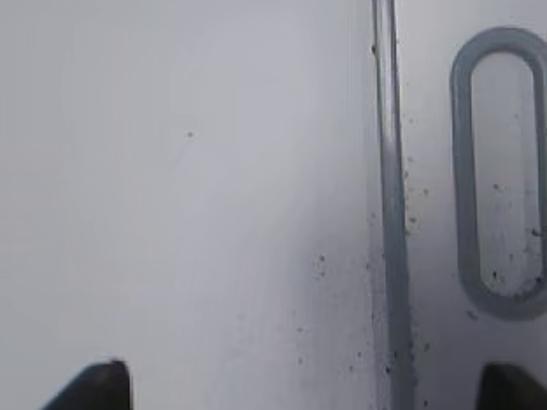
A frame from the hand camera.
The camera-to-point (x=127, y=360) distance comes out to 345 mm.
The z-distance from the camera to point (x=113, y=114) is 340 mm.
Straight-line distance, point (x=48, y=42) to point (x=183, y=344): 131 mm.
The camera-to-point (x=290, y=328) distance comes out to 337 mm.
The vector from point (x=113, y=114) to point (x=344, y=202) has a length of 97 mm.
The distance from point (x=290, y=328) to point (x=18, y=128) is 134 mm.
